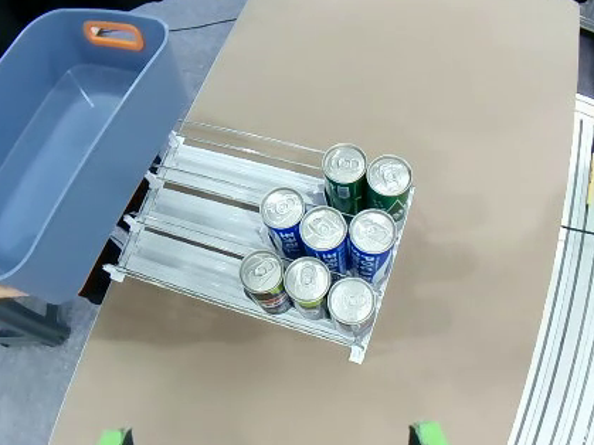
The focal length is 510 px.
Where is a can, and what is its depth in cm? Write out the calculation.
Pixel: (262, 267)
Opposite edges: (244, 287), (282, 279)
Span in pixels = sqrt((282 - 244)^2 + (287 - 279)^2) = 39 px
Real span ≈ 4.4 cm
Depth = focal length * real span / span in pixels = 510 * 4.4 / 39 = 57.5 cm
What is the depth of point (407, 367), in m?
0.634
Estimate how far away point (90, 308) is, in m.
1.690
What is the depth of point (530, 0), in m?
0.757
